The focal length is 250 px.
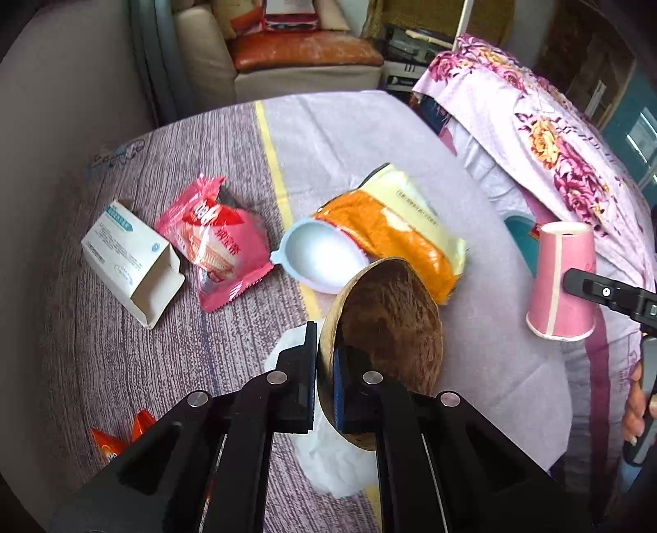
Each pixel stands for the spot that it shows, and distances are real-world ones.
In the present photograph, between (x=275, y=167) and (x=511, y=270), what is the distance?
0.931 feet

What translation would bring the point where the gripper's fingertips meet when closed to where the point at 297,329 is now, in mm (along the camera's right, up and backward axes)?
(-17, -10, -47)

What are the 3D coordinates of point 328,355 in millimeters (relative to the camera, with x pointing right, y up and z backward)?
(3, -34, -94)

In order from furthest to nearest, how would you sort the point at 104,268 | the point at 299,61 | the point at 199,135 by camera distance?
the point at 299,61 → the point at 199,135 → the point at 104,268

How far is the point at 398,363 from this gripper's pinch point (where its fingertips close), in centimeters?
5.8

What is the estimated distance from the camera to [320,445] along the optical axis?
0.143 metres

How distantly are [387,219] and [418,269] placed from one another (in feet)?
0.159

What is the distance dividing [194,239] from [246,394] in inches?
5.25

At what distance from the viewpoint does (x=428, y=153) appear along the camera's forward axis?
29.1cm

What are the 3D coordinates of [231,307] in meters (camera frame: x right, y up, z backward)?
(-0.070, -0.032, -0.187)

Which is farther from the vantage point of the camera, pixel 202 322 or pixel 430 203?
pixel 430 203

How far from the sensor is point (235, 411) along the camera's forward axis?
0.199 feet

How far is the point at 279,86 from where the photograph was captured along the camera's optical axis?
80.9cm

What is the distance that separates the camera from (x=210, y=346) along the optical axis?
17.2 cm

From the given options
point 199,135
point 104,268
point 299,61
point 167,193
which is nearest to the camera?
point 104,268

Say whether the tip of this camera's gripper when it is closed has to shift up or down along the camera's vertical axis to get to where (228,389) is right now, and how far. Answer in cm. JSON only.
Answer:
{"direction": "down", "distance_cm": 5.4}

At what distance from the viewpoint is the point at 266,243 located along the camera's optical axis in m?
0.184

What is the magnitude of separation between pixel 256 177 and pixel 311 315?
152mm

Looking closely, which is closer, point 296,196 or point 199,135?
point 296,196

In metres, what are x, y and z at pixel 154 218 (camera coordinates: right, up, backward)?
(-0.170, 0.050, -0.215)

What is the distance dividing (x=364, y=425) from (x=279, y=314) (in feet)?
0.432

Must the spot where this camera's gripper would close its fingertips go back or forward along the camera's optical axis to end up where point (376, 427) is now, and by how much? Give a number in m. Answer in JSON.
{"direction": "back", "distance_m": 0.067}

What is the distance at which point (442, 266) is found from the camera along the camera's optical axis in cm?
18.5

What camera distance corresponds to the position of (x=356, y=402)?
0.232 ft

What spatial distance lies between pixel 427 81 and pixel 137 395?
3.029ft

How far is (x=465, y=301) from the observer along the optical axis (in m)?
0.200

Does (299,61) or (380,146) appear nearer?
(380,146)
